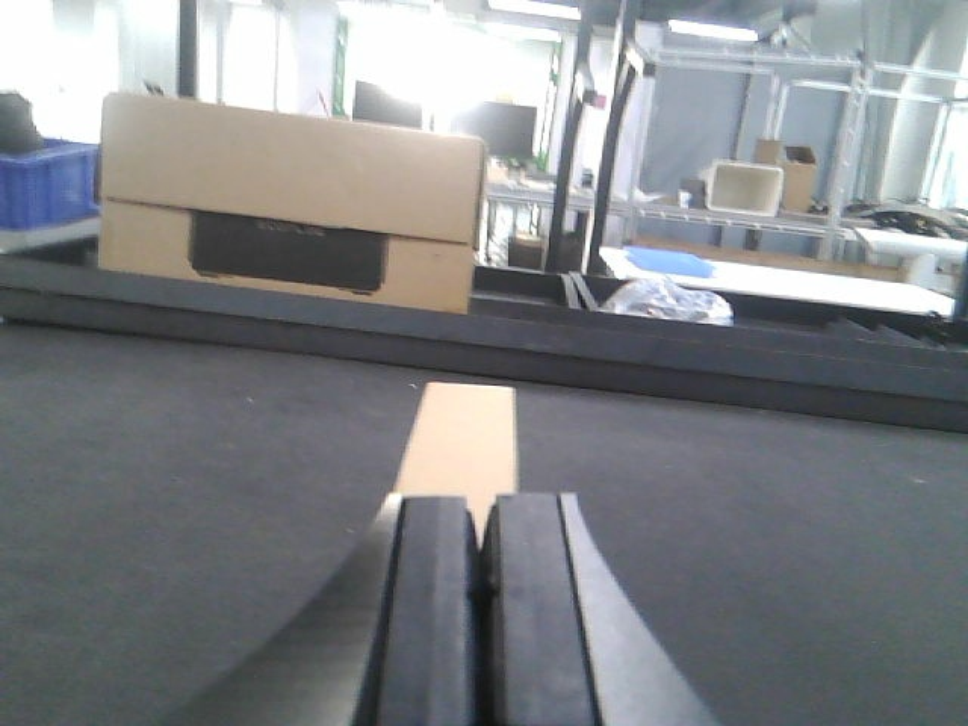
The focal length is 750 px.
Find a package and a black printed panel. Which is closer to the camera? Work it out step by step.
Package: at (462, 440), depth ~ 38.3 cm
Black printed panel: at (288, 254), depth ~ 95.7 cm
Depths: 38.3 < 95.7
Answer: package
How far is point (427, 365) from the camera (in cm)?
96.0
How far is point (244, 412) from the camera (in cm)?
76.6
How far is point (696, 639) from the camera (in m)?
0.49
